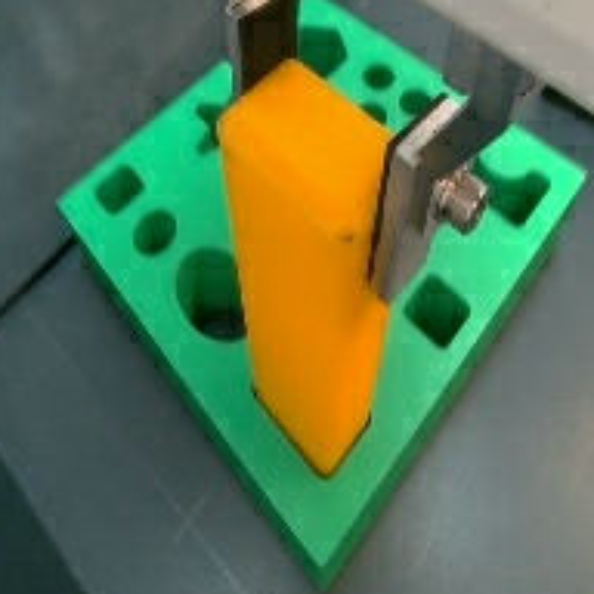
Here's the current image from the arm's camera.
Looking at this photo, is the surface at x=4, y=283 or the surface at x=162, y=354 farther from where the picture was taken?

The surface at x=4, y=283.

depth of the surface at x=88, y=165
[centimeters] No need to be exact.

35 cm.

Which one's further back, the surface at x=103, y=116 or the surface at x=536, y=434?

The surface at x=103, y=116.

I'd like to know the distance between the surface at x=88, y=165 and the surface at x=536, y=434. [centimeters] No need to be exact.

33 cm.

How far off is the surface at x=521, y=199 from whoever took this picture? [centimeters] No need to be exact.

30 cm.

How far does the surface at x=218, y=524 lie from the point of view of this shot? [centimeters] No need to be exact.

26 cm.

